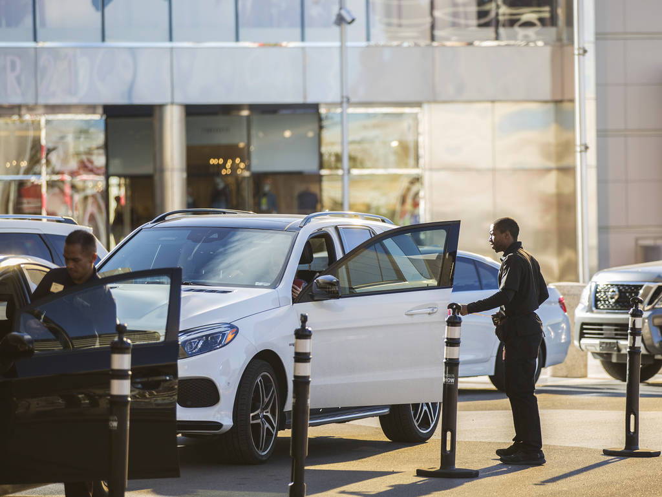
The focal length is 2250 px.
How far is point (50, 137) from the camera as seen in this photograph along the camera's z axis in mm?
55719

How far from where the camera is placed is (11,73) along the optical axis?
54.2 metres

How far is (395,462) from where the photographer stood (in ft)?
54.9

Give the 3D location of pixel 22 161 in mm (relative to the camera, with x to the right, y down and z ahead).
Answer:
(-7603, -2154, 55594)

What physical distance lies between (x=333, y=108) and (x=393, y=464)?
39.5 m

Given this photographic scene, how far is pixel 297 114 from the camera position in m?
56.4

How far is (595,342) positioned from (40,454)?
681 inches

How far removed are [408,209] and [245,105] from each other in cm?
494

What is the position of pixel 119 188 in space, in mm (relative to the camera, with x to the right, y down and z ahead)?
(-5381, -1528, 57250)

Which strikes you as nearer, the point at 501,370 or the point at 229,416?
the point at 229,416

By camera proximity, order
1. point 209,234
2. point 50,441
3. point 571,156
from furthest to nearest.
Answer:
point 571,156 → point 209,234 → point 50,441

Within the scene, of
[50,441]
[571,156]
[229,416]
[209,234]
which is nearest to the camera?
[50,441]

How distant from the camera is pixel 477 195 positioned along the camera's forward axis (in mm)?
56281

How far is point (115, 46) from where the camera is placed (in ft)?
178

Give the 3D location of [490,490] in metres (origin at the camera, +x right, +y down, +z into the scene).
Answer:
(1.01, 1.53, 14.24)

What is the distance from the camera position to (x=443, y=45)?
55375 mm

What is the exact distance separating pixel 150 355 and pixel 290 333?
471 cm

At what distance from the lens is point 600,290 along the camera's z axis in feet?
92.0

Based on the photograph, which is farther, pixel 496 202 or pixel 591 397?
pixel 496 202

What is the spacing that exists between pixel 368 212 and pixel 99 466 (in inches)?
1811

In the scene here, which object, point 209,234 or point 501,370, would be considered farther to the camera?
point 501,370

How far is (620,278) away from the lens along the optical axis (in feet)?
91.0

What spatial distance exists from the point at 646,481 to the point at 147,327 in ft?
14.5
